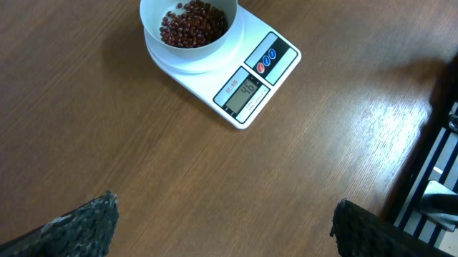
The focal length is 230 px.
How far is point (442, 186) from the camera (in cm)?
30.4
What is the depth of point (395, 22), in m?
0.383
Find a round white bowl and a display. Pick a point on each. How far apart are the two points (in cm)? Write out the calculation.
Round white bowl: at (150, 11), depth ≈ 29.9 cm
Display: at (245, 91), depth ≈ 33.3 cm
Difference in the image plane ≈ 16.0 cm
Depth difference = 33.3 - 29.9 = 3.4 cm
Straight-line distance = √(difference in the image plane² + depth difference²) = √(16.0² + 3.4²) = 16.4 cm
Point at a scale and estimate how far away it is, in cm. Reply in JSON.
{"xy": [234, 78], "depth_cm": 33.3}
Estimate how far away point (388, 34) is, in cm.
37.8
